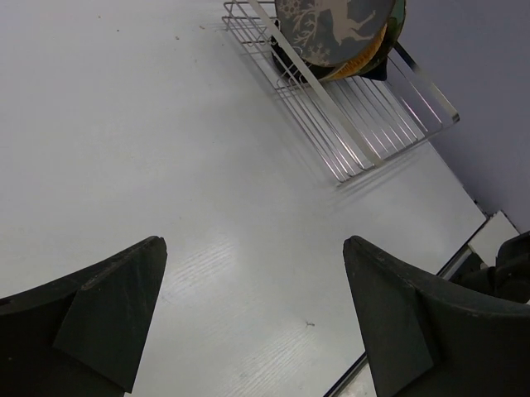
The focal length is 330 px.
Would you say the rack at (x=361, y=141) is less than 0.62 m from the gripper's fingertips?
yep
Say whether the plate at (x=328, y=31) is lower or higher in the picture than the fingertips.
higher
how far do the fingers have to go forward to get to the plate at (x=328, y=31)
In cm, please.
around 42.7 cm
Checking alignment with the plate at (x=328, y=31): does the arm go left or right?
right
